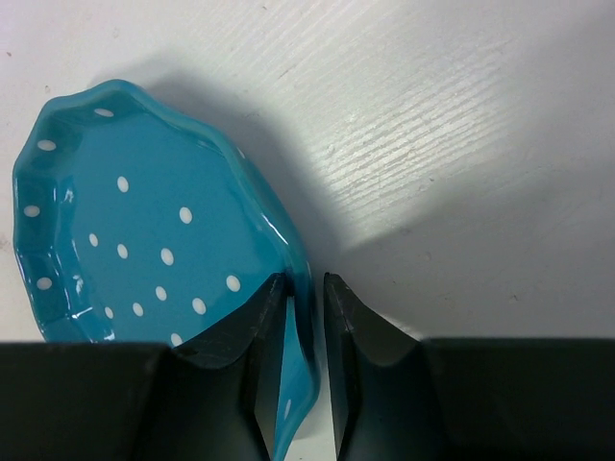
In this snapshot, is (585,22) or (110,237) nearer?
(585,22)

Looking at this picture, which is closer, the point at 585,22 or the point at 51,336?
the point at 585,22

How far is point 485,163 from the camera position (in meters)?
0.11

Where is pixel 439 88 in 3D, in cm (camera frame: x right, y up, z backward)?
(4.1, 4.3, -11.4)

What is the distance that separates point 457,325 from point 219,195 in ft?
0.34

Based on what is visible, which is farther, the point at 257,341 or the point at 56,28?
the point at 56,28

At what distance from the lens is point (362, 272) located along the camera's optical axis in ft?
0.47

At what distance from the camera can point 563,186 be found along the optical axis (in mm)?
106

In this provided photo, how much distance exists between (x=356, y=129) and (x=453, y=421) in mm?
112

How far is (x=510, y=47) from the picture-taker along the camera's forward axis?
0.10 m

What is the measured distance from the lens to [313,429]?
0.18 meters

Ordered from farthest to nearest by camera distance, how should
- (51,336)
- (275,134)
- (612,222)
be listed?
(51,336)
(275,134)
(612,222)

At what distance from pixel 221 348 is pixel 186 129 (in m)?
0.09

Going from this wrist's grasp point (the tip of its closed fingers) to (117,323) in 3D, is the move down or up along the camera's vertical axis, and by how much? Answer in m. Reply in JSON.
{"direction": "down", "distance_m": 0.034}

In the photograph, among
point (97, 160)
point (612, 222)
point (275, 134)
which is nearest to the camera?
point (612, 222)

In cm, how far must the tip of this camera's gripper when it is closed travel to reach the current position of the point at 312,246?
1.4

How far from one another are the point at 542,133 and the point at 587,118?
0.035 feet

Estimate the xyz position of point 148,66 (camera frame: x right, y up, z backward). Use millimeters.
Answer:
(-69, 72, -167)

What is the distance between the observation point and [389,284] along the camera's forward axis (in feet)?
0.46

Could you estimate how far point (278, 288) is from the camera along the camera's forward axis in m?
0.12

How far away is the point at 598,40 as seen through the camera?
0.310ft

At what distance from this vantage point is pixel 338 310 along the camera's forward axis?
10.2cm

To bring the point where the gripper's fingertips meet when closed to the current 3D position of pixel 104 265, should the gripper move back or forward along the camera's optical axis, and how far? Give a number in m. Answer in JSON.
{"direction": "forward", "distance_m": 0.059}

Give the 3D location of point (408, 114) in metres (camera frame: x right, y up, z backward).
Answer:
(0.033, 0.036, -0.120)

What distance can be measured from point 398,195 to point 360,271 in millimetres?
33

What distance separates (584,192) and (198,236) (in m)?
0.14

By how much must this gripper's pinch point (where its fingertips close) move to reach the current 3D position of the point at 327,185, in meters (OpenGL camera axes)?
(0.008, 0.037, 0.008)
